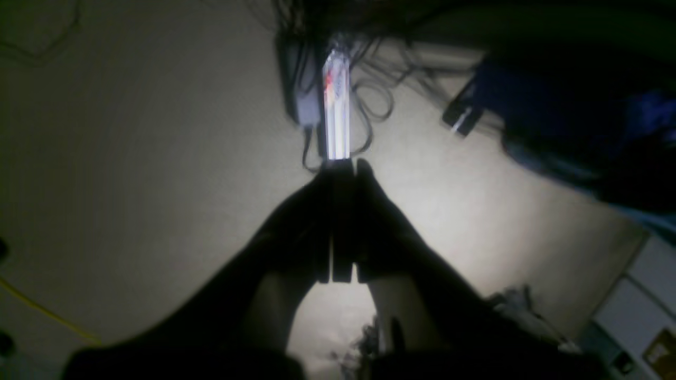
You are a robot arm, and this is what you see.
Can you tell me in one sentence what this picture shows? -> A dim, blurry view past a dark gripper shows a pale strip-like item on a greyish-beige surface, with tangled dark cables, a dark blue item at the right and a thin yellow line at the lower left.
Find the distance between the white strip near (337, 111) and the camera. [inches] -> 28.5 inches.
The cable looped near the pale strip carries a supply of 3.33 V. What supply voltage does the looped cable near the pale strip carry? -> 3.33 V
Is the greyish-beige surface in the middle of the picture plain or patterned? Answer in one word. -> Plain
